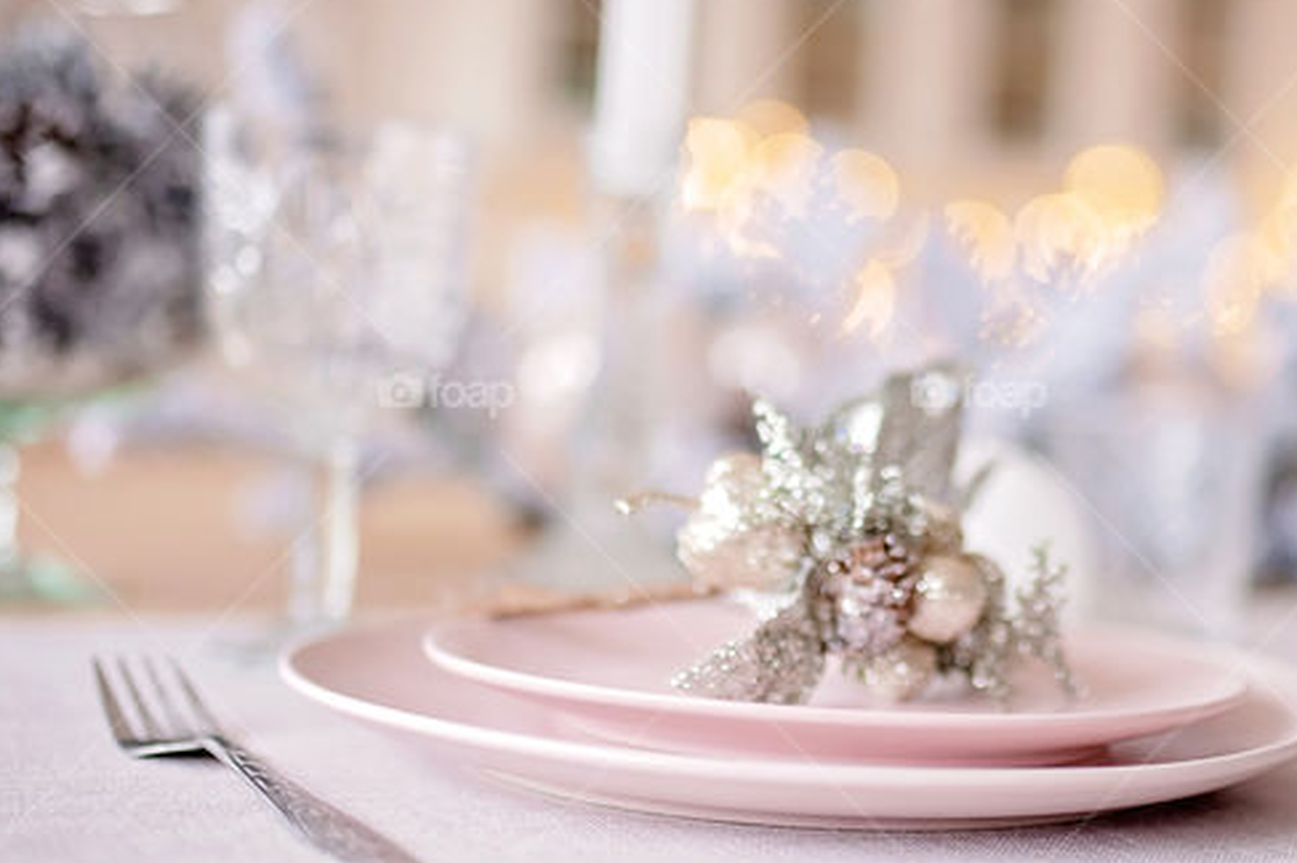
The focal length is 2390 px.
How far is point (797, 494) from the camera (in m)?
0.630
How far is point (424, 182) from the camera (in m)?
0.825
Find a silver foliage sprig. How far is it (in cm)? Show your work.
Position in the image: (864, 555)
Edges: (709, 491), (1061, 640)
Size in the image = sqrt((1061 - 709)^2 + (640 - 491)^2) = 382 px
Real size: about 10.0 cm
Distance = focal length * real size / size in the image = 2390 * 10.0 / 382 = 62.6 cm
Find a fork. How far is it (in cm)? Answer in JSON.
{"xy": [198, 733], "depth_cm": 60.5}
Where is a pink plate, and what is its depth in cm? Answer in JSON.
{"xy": [792, 781], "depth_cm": 52.0}
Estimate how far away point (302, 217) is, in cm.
80.6
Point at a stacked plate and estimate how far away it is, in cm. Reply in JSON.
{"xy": [832, 739], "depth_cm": 55.9}
